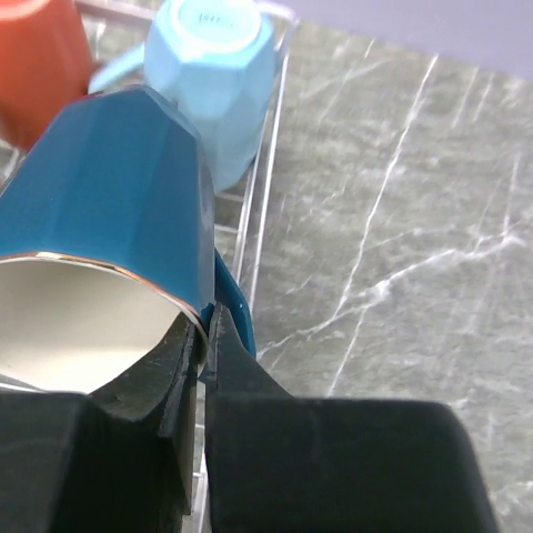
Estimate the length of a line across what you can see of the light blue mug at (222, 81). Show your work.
Real size ~ 7.9 cm
Edges: (151, 25), (265, 115)
Apparent size = sqrt((265 - 151)**2 + (115 - 25)**2) = 145 px
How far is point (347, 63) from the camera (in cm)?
43.3
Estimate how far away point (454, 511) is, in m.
0.028
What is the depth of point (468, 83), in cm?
44.6
